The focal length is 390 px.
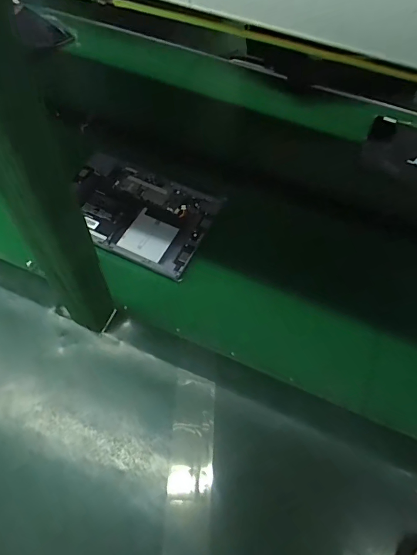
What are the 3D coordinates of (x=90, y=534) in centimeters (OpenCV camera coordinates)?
(-13.7, 30.0, 44.9)

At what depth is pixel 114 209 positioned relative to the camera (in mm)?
631

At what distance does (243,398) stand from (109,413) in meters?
0.172

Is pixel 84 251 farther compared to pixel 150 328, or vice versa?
pixel 150 328

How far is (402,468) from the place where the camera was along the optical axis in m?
0.475

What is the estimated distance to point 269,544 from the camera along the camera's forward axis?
1.458ft

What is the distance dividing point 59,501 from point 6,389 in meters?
0.150

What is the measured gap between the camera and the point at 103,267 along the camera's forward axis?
22.47 inches

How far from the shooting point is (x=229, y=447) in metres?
0.481

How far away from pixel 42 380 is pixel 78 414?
65 millimetres

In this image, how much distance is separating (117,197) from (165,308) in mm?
220

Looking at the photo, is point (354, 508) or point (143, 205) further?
point (143, 205)

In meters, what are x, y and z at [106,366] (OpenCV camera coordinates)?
(-0.134, 0.117, 0.504)

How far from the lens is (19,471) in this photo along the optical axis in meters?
0.464

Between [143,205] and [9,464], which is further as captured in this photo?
[143,205]

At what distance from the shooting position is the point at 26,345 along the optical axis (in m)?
0.511

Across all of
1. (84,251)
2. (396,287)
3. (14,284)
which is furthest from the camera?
(396,287)

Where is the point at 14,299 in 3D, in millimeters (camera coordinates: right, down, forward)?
(-274, 31, 545)

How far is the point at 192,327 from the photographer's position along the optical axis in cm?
55.0

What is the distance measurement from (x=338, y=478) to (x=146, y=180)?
525mm

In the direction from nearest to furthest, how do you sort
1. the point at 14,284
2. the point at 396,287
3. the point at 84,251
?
the point at 84,251, the point at 14,284, the point at 396,287

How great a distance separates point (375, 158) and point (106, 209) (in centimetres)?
57.0

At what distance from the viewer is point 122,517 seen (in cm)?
45.5
